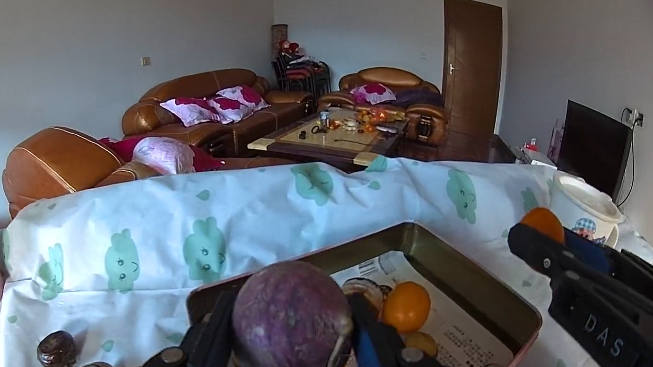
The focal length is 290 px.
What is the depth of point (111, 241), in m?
0.257
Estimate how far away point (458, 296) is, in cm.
21.2
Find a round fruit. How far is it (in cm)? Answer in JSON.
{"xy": [290, 318], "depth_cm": 8.7}
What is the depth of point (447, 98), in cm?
347.6
